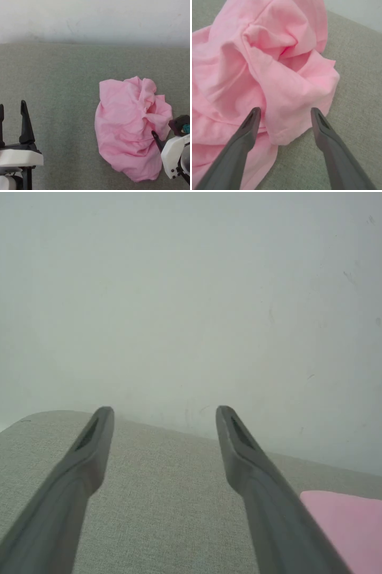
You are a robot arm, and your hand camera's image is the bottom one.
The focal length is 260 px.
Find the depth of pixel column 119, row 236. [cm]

48.5 centimeters

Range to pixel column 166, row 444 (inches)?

16.8 inches

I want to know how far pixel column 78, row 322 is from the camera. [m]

0.551 meters

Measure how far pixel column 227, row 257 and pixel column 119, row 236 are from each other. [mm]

210 millimeters

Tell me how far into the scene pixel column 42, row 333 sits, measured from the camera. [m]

0.566 meters

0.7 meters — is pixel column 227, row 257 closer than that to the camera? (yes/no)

yes

